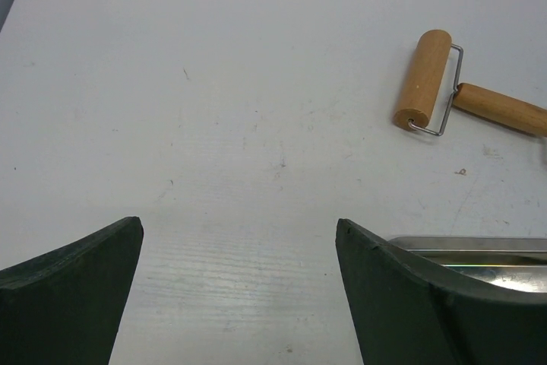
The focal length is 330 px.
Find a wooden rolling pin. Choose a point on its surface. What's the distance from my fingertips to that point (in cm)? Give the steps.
Where the fingertips would meet: pixel (237, 224), depth ≈ 14.9 cm
Wooden rolling pin: pixel (500, 108), depth ≈ 29.6 cm
Ahead = object depth − fingertip depth = 29.6 − 14.9 = 14.7 cm
Right of the fingertips ≈ 23.5 cm
Down from the fingertips ≈ -8.8 cm
Straight-line distance = √(ahead² + right² + down²) = √(14.7² + 23.5² + (-8.8)²) = 29.1 cm
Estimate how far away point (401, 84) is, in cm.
33.0
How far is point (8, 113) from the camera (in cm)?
30.0
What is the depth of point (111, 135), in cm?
29.5
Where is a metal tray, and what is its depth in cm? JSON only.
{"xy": [520, 264], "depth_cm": 26.1}
